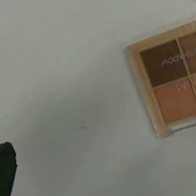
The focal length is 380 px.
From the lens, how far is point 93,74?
26.6cm

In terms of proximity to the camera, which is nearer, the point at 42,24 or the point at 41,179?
the point at 42,24

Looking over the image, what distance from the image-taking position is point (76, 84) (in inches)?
10.67

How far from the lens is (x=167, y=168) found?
0.266 meters

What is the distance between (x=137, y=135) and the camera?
10.52 inches

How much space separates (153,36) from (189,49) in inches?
1.01

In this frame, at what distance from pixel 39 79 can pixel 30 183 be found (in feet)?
0.271

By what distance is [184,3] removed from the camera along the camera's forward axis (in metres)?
0.241

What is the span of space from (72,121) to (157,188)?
0.261 ft

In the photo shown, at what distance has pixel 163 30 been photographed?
247 millimetres

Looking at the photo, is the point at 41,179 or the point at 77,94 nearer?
the point at 77,94

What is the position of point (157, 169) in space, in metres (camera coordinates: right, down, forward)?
(0.043, 0.052, 0.269)

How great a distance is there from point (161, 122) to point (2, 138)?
0.405 ft

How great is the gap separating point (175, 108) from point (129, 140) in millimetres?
42

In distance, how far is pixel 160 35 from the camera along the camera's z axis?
246mm

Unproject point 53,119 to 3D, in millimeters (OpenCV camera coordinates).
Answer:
(-32, 16, 281)

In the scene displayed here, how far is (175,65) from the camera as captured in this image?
0.804ft

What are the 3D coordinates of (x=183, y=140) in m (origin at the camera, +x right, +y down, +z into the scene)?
(0.060, 0.030, 0.259)

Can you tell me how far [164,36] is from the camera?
0.805ft
